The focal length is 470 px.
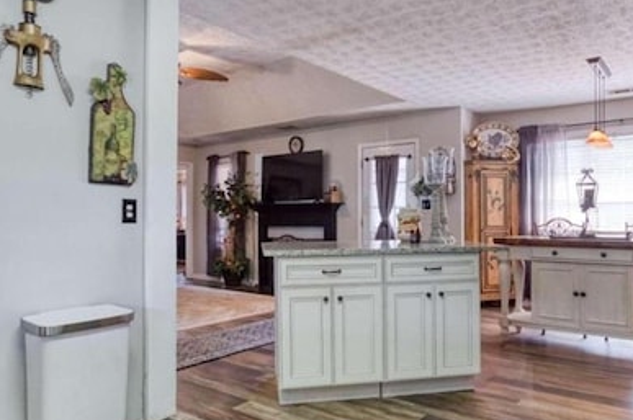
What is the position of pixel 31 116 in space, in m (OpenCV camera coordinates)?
(-1.26, -0.42, 2.21)

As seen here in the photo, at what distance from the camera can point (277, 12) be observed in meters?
3.21

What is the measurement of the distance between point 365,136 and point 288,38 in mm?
3156

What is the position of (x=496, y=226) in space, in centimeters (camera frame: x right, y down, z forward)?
(226, 20, 570)

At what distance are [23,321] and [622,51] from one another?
4474 mm

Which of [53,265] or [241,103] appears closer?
[53,265]

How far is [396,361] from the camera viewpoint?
9.21ft

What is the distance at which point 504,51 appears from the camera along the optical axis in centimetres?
380

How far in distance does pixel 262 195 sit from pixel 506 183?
3.79 metres

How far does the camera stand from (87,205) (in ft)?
7.83

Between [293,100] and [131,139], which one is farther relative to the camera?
[293,100]

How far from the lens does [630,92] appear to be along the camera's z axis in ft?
16.2

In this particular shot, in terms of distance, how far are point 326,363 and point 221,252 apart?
6.11m

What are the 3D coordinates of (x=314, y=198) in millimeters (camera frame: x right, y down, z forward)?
(0, -170, 7047)

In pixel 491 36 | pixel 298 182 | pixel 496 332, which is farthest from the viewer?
pixel 298 182

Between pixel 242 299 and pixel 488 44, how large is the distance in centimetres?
439

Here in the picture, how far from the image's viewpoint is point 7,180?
212 cm

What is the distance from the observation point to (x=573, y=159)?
5566 mm

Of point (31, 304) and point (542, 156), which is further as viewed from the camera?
point (542, 156)

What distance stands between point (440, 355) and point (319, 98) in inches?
167

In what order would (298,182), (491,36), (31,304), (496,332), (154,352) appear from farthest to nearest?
(298,182) → (496,332) → (491,36) → (154,352) → (31,304)

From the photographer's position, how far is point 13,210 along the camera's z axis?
2.14 metres

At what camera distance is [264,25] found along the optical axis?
344 centimetres
